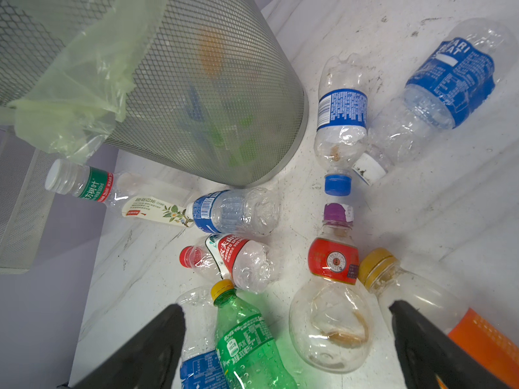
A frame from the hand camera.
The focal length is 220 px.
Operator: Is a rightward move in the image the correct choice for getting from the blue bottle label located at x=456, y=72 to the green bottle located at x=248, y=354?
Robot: no
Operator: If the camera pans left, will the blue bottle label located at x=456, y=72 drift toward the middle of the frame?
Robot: no
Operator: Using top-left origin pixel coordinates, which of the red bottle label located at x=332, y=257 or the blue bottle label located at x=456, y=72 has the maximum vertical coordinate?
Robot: the red bottle label
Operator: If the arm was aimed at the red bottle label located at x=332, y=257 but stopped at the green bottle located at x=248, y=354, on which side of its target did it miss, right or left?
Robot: left
